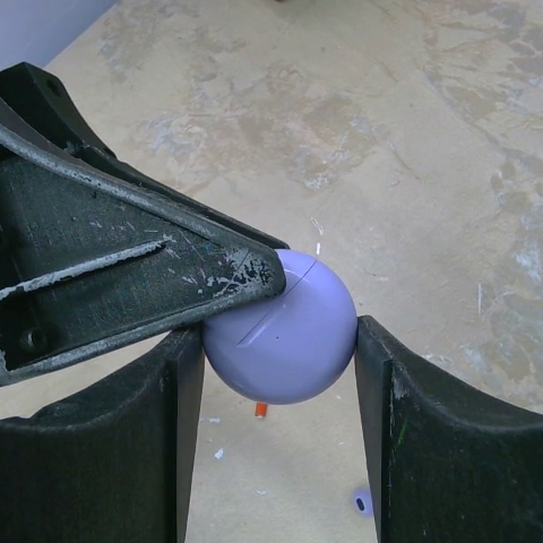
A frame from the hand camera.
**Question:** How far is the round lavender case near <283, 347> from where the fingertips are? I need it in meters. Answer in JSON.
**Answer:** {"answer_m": 0.017}

